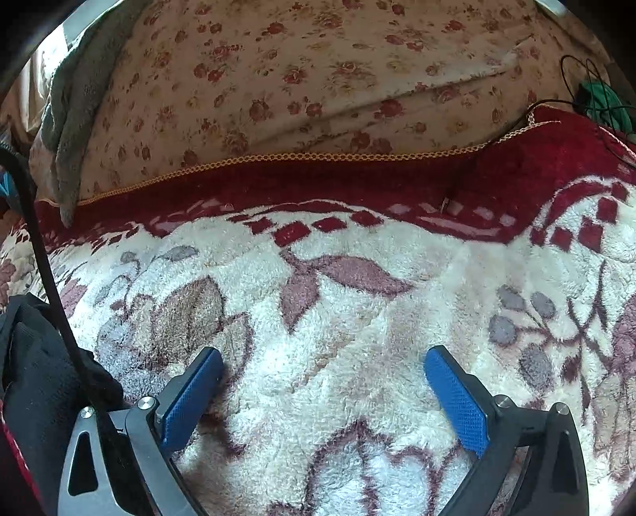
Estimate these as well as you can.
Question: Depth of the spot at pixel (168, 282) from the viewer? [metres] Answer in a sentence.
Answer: The spot at pixel (168, 282) is at a depth of 0.142 metres.

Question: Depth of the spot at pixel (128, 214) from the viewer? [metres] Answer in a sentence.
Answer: The range from the camera to the spot at pixel (128, 214) is 0.276 metres.

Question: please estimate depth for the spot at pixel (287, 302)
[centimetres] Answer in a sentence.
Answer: Looking through the camera, the spot at pixel (287, 302) is about 13.2 centimetres away.

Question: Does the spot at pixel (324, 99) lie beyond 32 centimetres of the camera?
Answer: no

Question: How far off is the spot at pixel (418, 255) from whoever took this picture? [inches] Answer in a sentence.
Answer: The spot at pixel (418, 255) is at a depth of 5.9 inches.

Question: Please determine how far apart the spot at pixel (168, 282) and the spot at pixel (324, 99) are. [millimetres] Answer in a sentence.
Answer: The 3D distance between the spot at pixel (168, 282) and the spot at pixel (324, 99) comes to 243 millimetres.

